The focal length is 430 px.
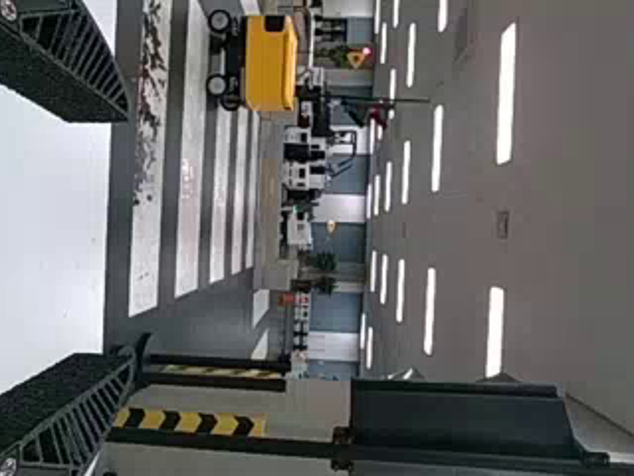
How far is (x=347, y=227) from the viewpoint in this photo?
12100 millimetres

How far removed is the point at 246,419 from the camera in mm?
2151

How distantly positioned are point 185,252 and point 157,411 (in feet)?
4.31

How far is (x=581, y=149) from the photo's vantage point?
9.581 ft

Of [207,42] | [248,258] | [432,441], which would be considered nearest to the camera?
[432,441]

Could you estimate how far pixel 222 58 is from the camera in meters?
4.07

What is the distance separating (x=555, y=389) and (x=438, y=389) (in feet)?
1.31

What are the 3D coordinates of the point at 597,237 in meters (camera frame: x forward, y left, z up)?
(2.700, -1.697, 0.007)

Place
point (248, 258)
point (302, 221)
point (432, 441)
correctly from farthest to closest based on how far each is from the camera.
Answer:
point (302, 221) > point (248, 258) > point (432, 441)

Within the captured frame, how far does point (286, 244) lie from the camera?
9.52 metres

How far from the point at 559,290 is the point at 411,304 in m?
4.69

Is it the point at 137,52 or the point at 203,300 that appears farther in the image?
the point at 203,300

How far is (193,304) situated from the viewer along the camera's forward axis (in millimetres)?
3479

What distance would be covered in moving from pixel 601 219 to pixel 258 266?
4.76 metres

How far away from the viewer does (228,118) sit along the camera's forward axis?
4370 mm

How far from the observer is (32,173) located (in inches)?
16.52

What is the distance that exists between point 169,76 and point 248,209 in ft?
10.14

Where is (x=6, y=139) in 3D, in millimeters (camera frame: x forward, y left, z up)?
(383, 290, 92)

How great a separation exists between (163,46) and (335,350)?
11.00 metres

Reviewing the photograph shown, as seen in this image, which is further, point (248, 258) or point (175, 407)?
point (248, 258)

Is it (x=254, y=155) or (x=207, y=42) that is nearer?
(x=207, y=42)

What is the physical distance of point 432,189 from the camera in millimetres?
6592

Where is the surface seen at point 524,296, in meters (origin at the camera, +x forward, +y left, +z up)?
(3.566, -1.664, -0.472)
